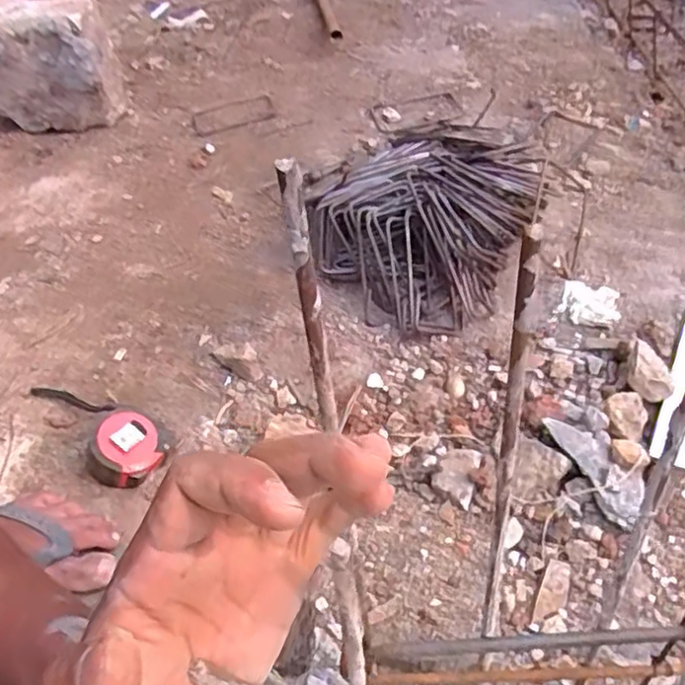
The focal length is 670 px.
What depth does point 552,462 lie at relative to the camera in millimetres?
667

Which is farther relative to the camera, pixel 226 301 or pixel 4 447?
pixel 226 301

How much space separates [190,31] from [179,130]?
0.379 meters

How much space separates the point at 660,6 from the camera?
1.430 meters

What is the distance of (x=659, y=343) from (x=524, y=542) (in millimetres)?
276

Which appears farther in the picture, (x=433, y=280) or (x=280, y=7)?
(x=280, y=7)

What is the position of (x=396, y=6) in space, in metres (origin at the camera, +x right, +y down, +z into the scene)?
(0.105, -0.657, 1.312)

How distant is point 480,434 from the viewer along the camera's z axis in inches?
28.74

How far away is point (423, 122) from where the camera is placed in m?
1.067

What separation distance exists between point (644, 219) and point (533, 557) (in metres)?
0.514

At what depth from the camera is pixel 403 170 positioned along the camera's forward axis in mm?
831

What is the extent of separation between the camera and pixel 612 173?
3.287ft

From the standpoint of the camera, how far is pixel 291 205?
0.829 feet

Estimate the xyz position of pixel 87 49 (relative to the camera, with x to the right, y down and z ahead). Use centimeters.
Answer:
(-40.1, -46.0, 105.5)

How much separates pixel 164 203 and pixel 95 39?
0.306 metres

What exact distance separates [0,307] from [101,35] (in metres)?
0.493

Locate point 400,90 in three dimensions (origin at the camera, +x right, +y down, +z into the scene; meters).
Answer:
(0.099, -0.433, 1.151)

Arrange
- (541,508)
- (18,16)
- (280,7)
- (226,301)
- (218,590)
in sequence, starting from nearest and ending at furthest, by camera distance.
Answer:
1. (218,590)
2. (541,508)
3. (226,301)
4. (18,16)
5. (280,7)

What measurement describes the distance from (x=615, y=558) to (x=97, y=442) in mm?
513

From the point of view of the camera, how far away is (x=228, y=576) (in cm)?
25.1

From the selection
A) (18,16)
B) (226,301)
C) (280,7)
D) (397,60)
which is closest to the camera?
(226,301)

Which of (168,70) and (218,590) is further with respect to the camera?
(168,70)

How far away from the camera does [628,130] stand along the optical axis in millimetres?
1091
